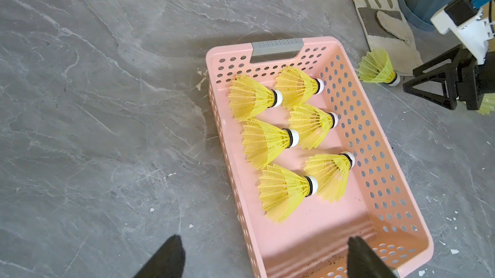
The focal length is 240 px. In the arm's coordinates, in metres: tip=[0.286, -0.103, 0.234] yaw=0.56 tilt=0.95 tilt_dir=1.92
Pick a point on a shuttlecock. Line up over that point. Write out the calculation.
Shuttlecock: at (284, 188)
Going straight down, the gripper lands at: (206, 240)
Offset right in the image ~ 0.087 m
Offset up in the image ~ 0.056 m
Image right, in the arm's axes = (cos(yaw), sin(yaw)) = (cos(0.56), sin(0.56)) = (0.847, 0.531)
Image up, in the arm's axes = (-sin(yaw), cos(yaw)) = (-0.531, 0.847)
Move = offset right * image right + offset up * image up = 0.087 * (0.847, 0.531) + 0.056 * (-0.531, 0.847) = (0.044, 0.094) m
Target = tip + move = (0.286, -0.103) + (0.044, 0.094) = (0.330, -0.009) m
Length of the move = sqrt(0.044**2 + 0.094**2) = 0.104 m
Already lined up (within 0.02 m)? 0.104 >= 0.02, so no
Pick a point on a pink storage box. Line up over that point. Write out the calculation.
Pink storage box: at (298, 249)
Going straight down, the gripper lands at: (206, 240)
Offset right in the image ~ 0.121 m
Offset up in the image ~ -0.010 m
Image right, in the arm's axes = (cos(yaw), sin(yaw)) = (cos(0.56), sin(0.56)) = (0.847, 0.531)
Image up, in the arm's axes = (-sin(yaw), cos(yaw)) = (-0.531, 0.847)
Move = offset right * image right + offset up * image up = 0.121 * (0.847, 0.531) + (-0.010) * (-0.531, 0.847) = (0.108, 0.056) m
Target = tip + move = (0.286, -0.103) + (0.108, 0.056) = (0.394, -0.047) m
Length of the move = sqrt(0.108**2 + 0.056**2) = 0.122 m
Already lined up (within 0.02 m)? 0.122 >= 0.02, so no
